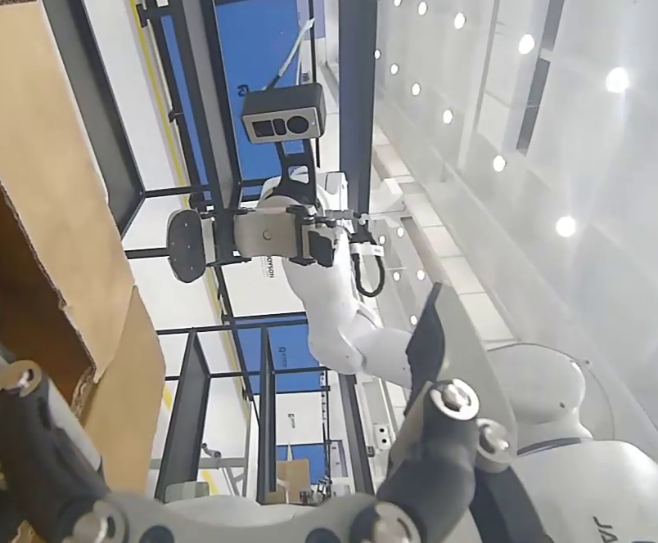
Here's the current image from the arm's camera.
### Tell me the distance from the viewpoint to the spot at pixel (632, 145). Report lengths in meters. Reply in plain English.
It's about 4.71 m away.

### Tell me the distance from the viewpoint to the spot at pixel (646, 66). Report lengths in meters. Reply in plain English.
It's about 4.40 m away.

### Tell me the distance from the viewpoint to the spot at pixel (654, 184). Report lengths in meters. Reply in plain English.
It's about 4.60 m away.

### Tell me the distance from the viewpoint to the spot at pixel (150, 122). Report lengths in meters. Reply in plain English.
It's about 2.63 m away.

### Tell me the distance from the viewpoint to the spot at pixel (332, 520). Report lengths in meters. Reply in plain English.
It's about 0.06 m away.

### Tell me the distance from the viewpoint to the spot at pixel (407, 132). Report lengths in meters. Reply in plain English.
It's about 6.78 m away.

### What's the as-the-crow-flies distance from the spot at pixel (632, 145) to the spot at pixel (332, 520) (meters)? Reply in plain English.
I get 5.82 m.

